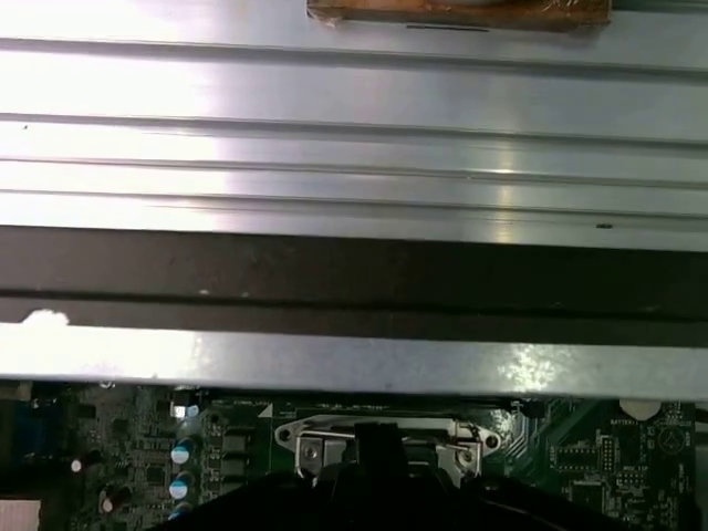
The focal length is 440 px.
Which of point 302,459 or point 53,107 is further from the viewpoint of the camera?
point 53,107

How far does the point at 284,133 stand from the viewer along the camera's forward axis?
23.2 cm

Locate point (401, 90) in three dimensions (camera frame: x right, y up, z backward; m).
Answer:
(0.026, 0.095, -0.232)

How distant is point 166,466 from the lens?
19.7 cm

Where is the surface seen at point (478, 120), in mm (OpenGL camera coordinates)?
(67, 80, -232)

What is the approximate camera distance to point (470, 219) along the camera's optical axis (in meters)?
0.239

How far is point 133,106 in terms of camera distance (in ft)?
0.750

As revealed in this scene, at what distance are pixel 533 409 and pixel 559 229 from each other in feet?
0.330

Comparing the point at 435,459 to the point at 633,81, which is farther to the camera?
the point at 633,81

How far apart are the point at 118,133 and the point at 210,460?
172 millimetres

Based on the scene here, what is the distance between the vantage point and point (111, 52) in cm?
23.0

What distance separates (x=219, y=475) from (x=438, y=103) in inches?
8.35

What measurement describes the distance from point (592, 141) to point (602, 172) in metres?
0.018

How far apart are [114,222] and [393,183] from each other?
15.0 centimetres

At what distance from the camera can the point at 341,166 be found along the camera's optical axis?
0.770 feet

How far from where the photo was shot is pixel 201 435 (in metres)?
0.197

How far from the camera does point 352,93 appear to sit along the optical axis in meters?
0.231

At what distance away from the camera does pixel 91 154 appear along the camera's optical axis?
0.749 ft

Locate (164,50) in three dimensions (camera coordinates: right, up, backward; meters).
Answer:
(-0.099, 0.116, -0.230)

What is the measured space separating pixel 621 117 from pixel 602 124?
0.011 m

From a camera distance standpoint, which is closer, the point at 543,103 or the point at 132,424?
the point at 132,424
